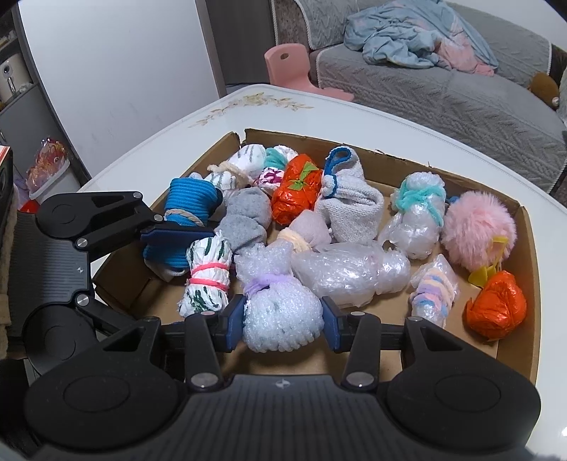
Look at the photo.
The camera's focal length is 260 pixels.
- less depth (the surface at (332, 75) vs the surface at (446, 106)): The surface at (446, 106).
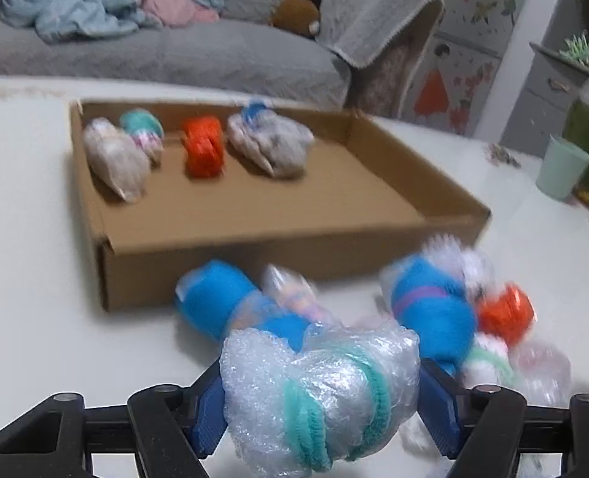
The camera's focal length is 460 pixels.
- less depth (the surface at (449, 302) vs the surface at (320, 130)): The surface at (449, 302).
